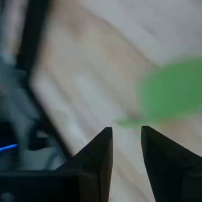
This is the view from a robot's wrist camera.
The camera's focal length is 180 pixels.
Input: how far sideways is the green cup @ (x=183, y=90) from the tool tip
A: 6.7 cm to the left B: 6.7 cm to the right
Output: B: 6.7 cm to the right
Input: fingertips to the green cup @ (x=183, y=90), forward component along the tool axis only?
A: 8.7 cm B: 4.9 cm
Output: A: 8.7 cm
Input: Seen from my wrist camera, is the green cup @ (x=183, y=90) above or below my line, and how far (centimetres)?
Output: 0.3 cm up
